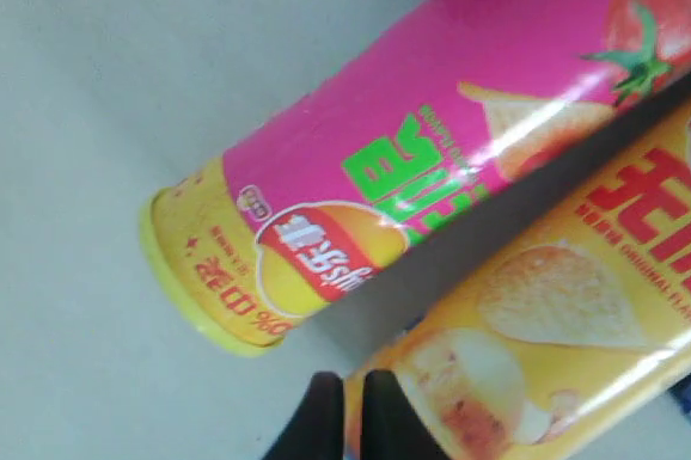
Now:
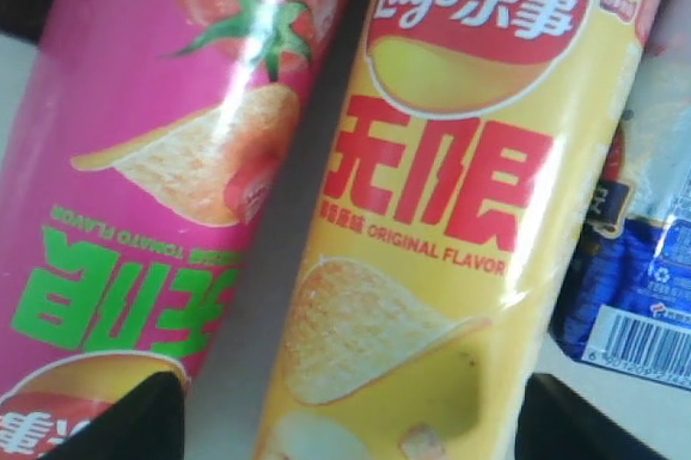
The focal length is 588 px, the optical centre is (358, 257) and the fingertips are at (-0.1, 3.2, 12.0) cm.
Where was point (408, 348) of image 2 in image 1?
[602, 339]
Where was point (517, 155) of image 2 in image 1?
out of view
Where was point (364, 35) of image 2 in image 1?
[688, 111]
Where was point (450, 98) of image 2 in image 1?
out of view
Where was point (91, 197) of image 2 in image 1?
[454, 114]
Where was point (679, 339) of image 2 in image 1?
out of view
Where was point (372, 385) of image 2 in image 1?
[557, 347]
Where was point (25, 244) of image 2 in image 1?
[386, 116]
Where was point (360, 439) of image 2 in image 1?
[523, 375]
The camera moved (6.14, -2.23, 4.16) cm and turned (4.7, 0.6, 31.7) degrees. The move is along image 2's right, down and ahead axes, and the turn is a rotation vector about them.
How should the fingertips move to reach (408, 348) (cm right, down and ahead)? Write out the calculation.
Same point in image 1: (602, 339)
Lens distortion: small
Without the rotation = (602, 339) rotated by (-4.7, -0.6, -31.7) degrees = (616, 246)
Parallax in x = 616 - 408 = 208 px
Pixels from centre = 616 - 358 = 258 px
Depth = (focal length * move right - pixels from centre * move ahead) / parallax = (588 * 6.14 - 258 * 4.16) / 208 = (3610.32 - 1073.28) / 208 = 2537.04 / 208 = 12.2 cm
Right of the camera = (x - centre x) * depth / focal length = (408 - 358) * 12.2 / 588 = 1.0 cm
Down from the camera = (y - centre y) * depth / focal length = (348 - 257) * 12.2 / 588 = 1.9 cm
Offset = (right, down, depth) - fingertips = (1.0, 1.9, 12.2) - (-0.1, 3.2, 12.0) = (1.1, -1.3, 0.2) cm
If I closed now, would that point be between the fingertips? maybe
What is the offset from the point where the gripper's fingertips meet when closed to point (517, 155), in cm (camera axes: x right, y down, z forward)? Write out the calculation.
Same point in image 1: out of view, so can't triangulate
Depth by eye ~ 12.0 cm
Right of the camera = (x - centre x) * depth / focal length = (517 - 358) * 12.0 / 588 = 3.2 cm
Down from the camera = (y - centre y) * depth / focal length = (155 - 257) * 12.0 / 588 = -2.1 cm
Offset = (right, down, depth) - fingertips = (3.2, -2.1, 12.0) - (-0.1, 3.2, 12.0) = (3.3, -5.3, 0.0) cm
If I closed now, would that point be between the fingertips? no
